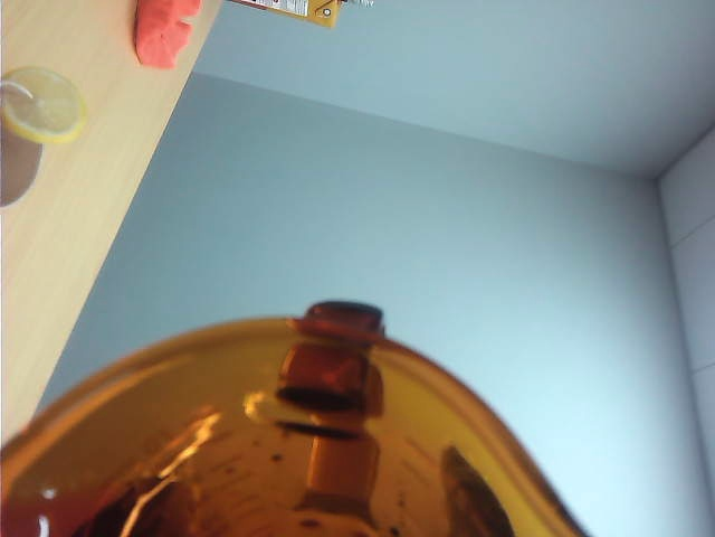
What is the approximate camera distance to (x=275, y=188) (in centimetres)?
217.1

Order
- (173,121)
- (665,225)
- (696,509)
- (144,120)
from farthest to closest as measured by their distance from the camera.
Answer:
(665,225), (173,121), (696,509), (144,120)

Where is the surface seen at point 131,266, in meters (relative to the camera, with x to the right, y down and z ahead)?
(-0.860, 0.000, 1.886)

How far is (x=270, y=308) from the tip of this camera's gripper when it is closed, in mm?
1847

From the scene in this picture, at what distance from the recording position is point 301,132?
2350 millimetres

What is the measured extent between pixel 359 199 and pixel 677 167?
5.105 ft

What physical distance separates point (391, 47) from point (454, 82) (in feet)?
1.052

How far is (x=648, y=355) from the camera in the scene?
2105 mm

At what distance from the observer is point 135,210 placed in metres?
2.006

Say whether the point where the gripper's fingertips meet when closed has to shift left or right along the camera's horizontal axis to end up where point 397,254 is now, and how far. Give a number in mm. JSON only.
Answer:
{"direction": "right", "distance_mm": 148}

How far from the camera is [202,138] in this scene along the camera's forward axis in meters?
2.239

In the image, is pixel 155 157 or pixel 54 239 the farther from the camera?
pixel 155 157

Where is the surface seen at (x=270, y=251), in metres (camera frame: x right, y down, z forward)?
(-0.371, -0.063, 2.025)

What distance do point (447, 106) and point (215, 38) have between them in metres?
1.087

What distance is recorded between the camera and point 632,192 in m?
2.511

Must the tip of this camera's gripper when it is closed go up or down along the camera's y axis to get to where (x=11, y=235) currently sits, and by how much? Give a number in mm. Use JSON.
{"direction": "up", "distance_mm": 67}

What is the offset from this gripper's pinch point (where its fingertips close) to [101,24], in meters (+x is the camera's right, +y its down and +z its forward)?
(-0.278, -0.302, 0.460)

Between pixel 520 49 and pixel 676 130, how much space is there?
85.8cm

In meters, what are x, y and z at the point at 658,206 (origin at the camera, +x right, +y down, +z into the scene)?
(1.438, -0.295, 2.493)

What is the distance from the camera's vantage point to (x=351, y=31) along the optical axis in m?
2.134

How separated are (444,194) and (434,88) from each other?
0.480m

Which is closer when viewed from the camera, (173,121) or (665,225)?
(173,121)

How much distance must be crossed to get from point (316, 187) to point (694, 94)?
164.9 centimetres

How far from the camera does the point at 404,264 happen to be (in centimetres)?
210.2

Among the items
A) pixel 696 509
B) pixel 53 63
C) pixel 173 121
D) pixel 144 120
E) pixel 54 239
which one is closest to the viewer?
pixel 53 63

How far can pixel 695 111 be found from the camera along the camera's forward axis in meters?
2.222
